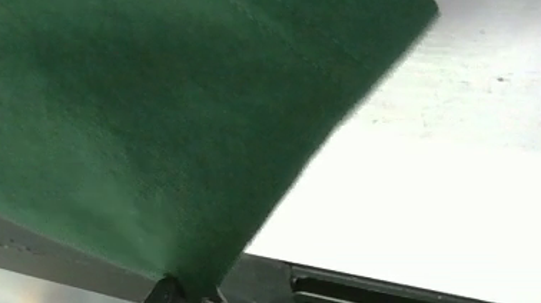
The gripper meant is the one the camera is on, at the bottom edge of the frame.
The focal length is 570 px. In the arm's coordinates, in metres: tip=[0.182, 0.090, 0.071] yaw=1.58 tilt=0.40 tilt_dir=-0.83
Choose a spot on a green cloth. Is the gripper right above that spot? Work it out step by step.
Green cloth: pixel (115, 62)
Going straight down, the gripper lands at: (220, 188)
Gap right in the image ≈ -0.035 m
Gap up in the image ≈ 0.025 m
Image right, in the arm's axes = (cos(yaw), sin(yaw)) = (cos(1.58), sin(1.58)) = (-0.009, 1.000)
Image up, in the arm's axes = (-sin(yaw), cos(yaw)) = (-1.000, -0.009)
Move = gap right × image right + gap up × image up = -0.035 × (-0.009, 1.000) + 0.025 × (-1.000, -0.009) = (-0.025, -0.035) m
Target = tip + move = (0.182, 0.090) + (-0.025, -0.035) = (0.157, 0.055) m
Distance to move = √((-0.025)² + (-0.035)²) = 0.043 m
Lined up (within 0.02 m)? 0.043 ≥ 0.02, so no
